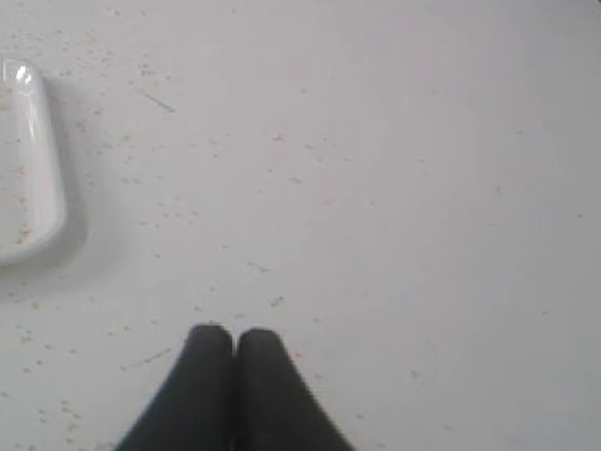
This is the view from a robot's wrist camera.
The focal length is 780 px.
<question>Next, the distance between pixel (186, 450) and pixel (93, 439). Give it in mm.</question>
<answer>Roughly 231 mm</answer>
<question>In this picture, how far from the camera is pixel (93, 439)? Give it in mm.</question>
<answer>Roughly 296 mm</answer>
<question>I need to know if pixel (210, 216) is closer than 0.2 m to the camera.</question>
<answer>Nope</answer>
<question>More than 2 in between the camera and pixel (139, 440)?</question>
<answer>Yep</answer>
